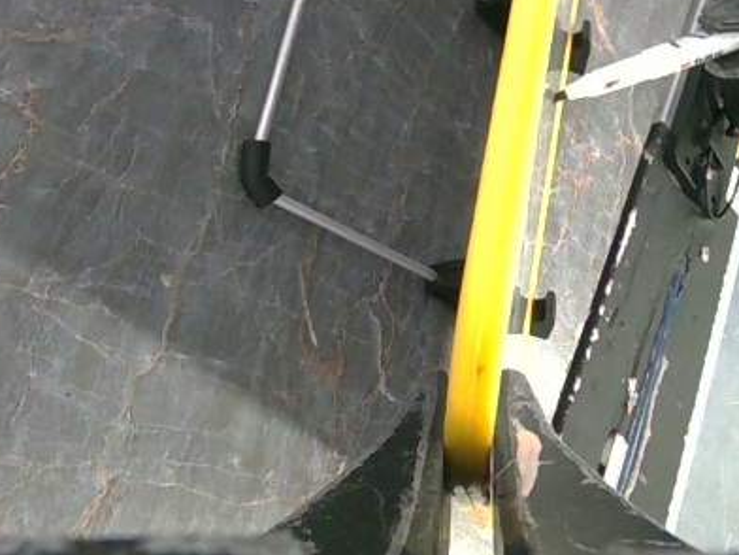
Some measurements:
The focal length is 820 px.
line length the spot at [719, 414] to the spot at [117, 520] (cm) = 41.1
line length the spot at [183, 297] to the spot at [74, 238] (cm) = 4.1
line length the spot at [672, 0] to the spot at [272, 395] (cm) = 42.5
